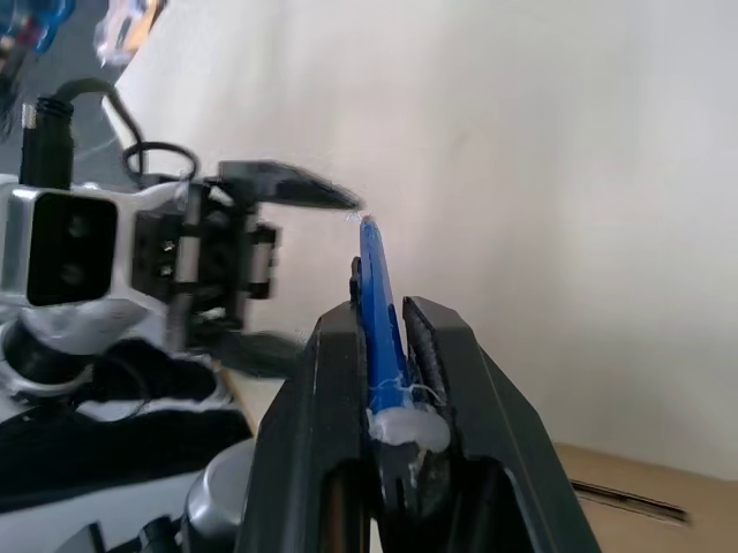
(1) What distance separates the point at (475, 384) from the point at (266, 371), in cm? Roughly is fine.
Solution: 13 cm
(2) please estimate depth for the point at (165, 249)
I need it in cm. Roughly is fine.
Solution: 18 cm
(3) How long would a straight line from the point at (57, 354) to the point at (127, 240) be, in cm? Roughly is fine.
Solution: 17 cm
(4) Quick one: depth of the point at (266, 371), in cm? Roughly is fine.
Solution: 19 cm
(5) Tell me the distance from the viewpoint to the point at (213, 347). I need it in cm. Roughly is fine.
Solution: 19 cm
(6) Check whether the distance from the camera to the point at (38, 243) is below 30 cm. Reply YES or NO.
Solution: YES
(7) I want to know how far the point at (475, 384) is from the camera. I need it in cm. Roughly is fine.
Solution: 7 cm
(8) Tell me the distance between the camera and the point at (57, 354). I need it in cm. Roughly is fine.
Solution: 29 cm
